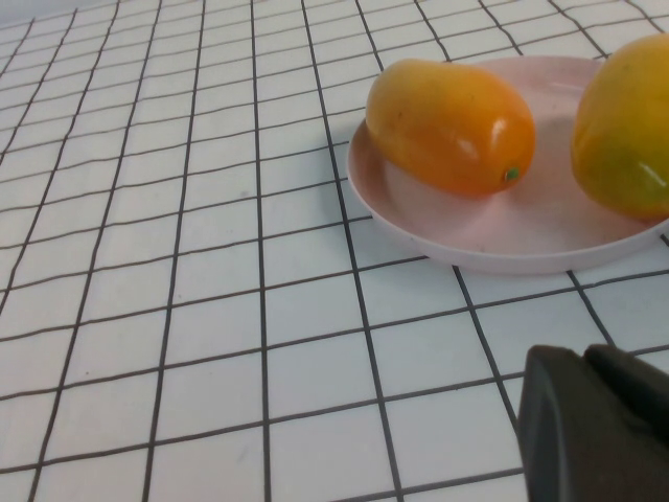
**Question:** What's the range from the camera to the point at (x=319, y=249)? Answer in a sentence.
**Answer:** The camera sees the point at (x=319, y=249) at a depth of 0.325 m.

**Question:** Tell me how far into the scene the point at (x=282, y=158) sits, measured from the camera. Answer in a sentence.
**Answer:** The distance from the camera to the point at (x=282, y=158) is 0.393 m.

**Question:** Checking: how far is the point at (x=163, y=301) from my camera right now? Answer in a sentence.
**Answer:** The point at (x=163, y=301) sits 0.317 m from the camera.

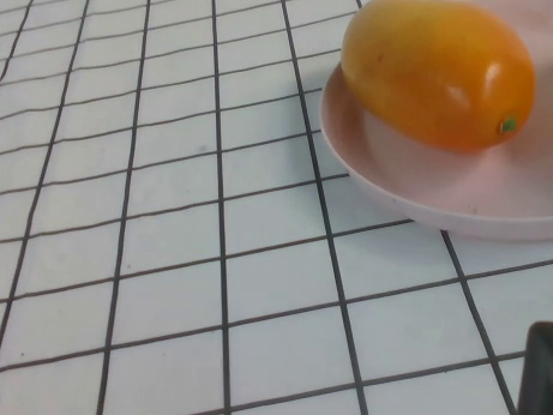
**Question:** What's the range from the camera to the point at (x=146, y=269)? Answer in a sentence.
**Answer:** The camera sees the point at (x=146, y=269) at a depth of 0.317 m.

**Question:** Tell me how far into the scene the point at (x=8, y=12) sits, measured from the camera. Answer in a sentence.
**Answer:** The distance from the camera to the point at (x=8, y=12) is 0.561 m.

**Question:** Checking: how far is the point at (x=497, y=104) from my camera right now? Answer in a sentence.
**Answer:** The point at (x=497, y=104) sits 0.286 m from the camera.

